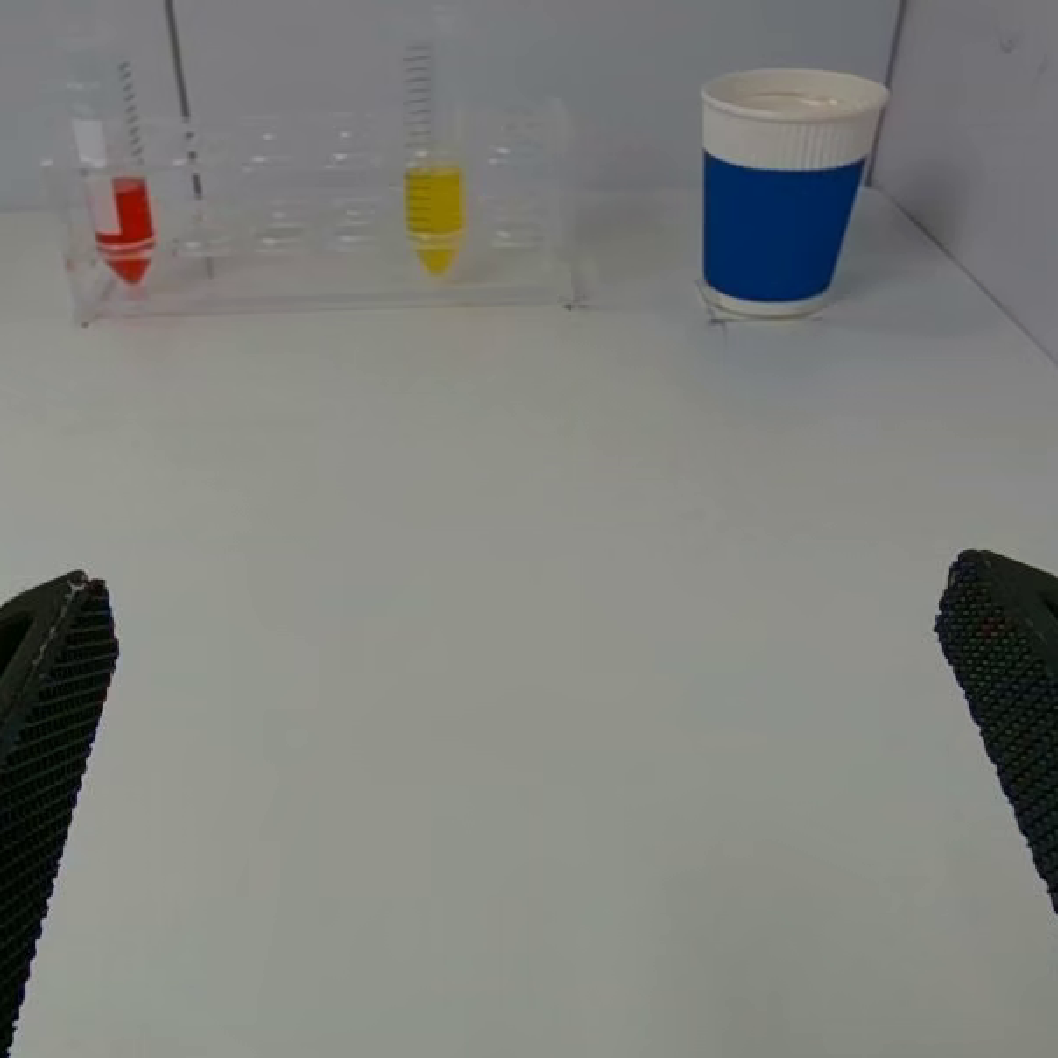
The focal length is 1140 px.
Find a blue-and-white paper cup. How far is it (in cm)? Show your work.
Position in the image: (792, 119)
Edge pixels: (705, 192), (855, 192)
Size in the image = 855 − 705 = 150 px
Actual size ≈ 6.3 cm
Depth = focal length × actual size / size in the image = 1140 × 6.3 / 150 = 47.9 cm
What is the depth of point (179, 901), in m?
0.272
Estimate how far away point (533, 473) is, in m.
0.422
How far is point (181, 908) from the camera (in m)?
0.271
